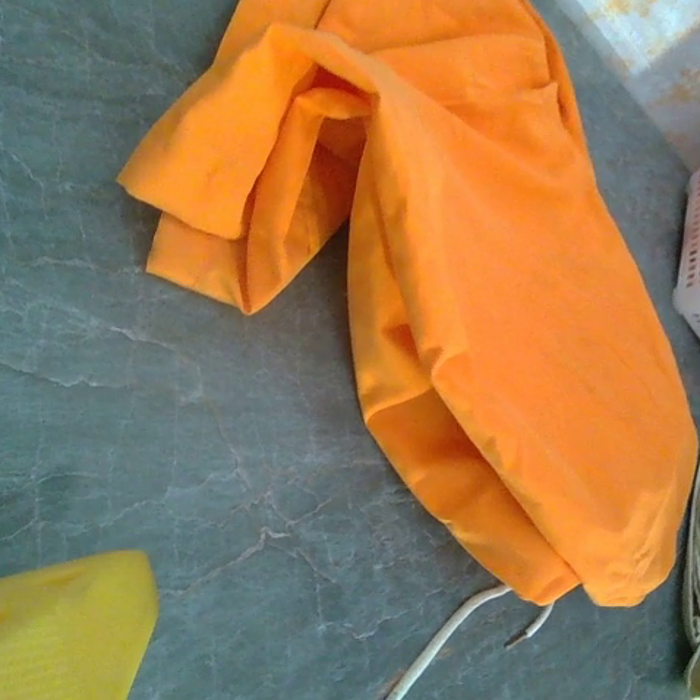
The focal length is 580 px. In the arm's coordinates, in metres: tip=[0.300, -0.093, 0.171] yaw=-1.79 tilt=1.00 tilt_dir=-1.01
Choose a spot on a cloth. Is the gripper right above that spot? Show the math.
Cloth: pixel (520, 391)
Spot straight below the gripper: (102, 508)
Error right in the picture ≈ 0.166 m
Error up in the picture ≈ 0.048 m
Picture right, in the arm's axes = (cos(yaw), sin(yaw)) = (cos(-1.79), sin(-1.79)) = (-0.217, -0.976)
Picture up, in the arm's axes = (-sin(yaw), cos(yaw)) = (0.976, -0.217)
Move = error right · picture right + error up · picture up = 0.166 · (-0.217, -0.976) + 0.048 · (0.976, -0.217) = (0.011, -0.172) m
Goal = tip + move = (0.300, -0.093) + (0.011, -0.172) = (0.311, -0.265) m
Length of the move = √(0.011² + (-0.172)²) = 0.172 m
Lined up (within 0.02 m)? 0.172 ≥ 0.02, so no
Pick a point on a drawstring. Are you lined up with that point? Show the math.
Drawstring: pixel (491, 593)
Spot straight below the gripper: (102, 508)
Error right in the picture ≈ 0.213 m
Error up in the picture ≈ -0.063 m
Picture right, in the arm's axes = (cos(yaw), sin(yaw)) = (cos(-1.79), sin(-1.79)) = (-0.217, -0.976)
Picture up, in the arm's axes = (-sin(yaw), cos(yaw)) = (0.976, -0.217)
Move = error right · picture right + error up · picture up = 0.213 · (-0.217, -0.976) + (-0.063) · (0.976, -0.217) = (-0.108, -0.194) m
Goal = tip + move = (0.300, -0.093) + (-0.108, -0.194) = (0.192, -0.287) m
Length of the move = √((-0.108)² + (-0.194)²) = 0.222 m
Lined up (within 0.02 m)? 0.222 ≥ 0.02, so no
